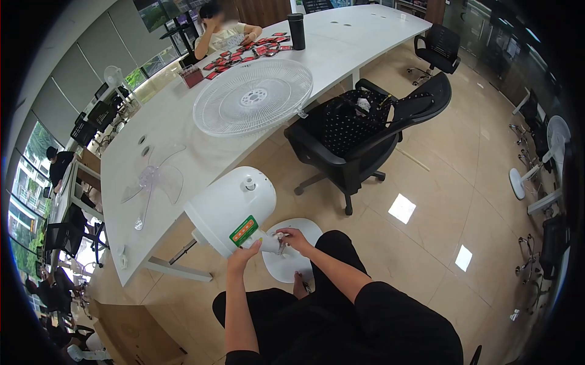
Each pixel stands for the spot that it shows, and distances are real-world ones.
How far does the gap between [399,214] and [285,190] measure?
83.3cm

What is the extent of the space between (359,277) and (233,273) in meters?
0.305

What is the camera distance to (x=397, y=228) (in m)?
1.114

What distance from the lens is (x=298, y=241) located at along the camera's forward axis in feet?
1.998

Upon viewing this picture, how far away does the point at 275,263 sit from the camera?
3.500 feet

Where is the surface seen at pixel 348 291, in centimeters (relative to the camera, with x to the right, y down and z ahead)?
(14.4, 26.9, 40.7)

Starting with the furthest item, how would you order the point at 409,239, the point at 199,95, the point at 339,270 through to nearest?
the point at 409,239, the point at 199,95, the point at 339,270

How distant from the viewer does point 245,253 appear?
0.392 metres

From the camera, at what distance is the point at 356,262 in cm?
60.9

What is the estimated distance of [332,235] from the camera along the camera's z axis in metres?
0.730

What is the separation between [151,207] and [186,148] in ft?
0.826

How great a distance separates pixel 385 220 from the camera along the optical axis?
1.150m

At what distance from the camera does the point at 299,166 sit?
1446 mm

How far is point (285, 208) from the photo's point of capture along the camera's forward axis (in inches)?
49.05

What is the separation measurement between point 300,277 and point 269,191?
0.871 meters

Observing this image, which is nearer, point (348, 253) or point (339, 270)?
point (339, 270)

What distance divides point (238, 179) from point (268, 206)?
0.222 feet

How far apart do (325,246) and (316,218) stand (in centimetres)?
49.4

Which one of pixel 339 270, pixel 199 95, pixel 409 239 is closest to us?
pixel 339 270

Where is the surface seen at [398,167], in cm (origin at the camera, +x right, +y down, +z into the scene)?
(81.7, -14.2, 126.9)

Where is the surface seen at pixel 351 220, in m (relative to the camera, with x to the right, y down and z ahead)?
(0.384, 0.225, 1.161)

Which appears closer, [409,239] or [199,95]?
[199,95]
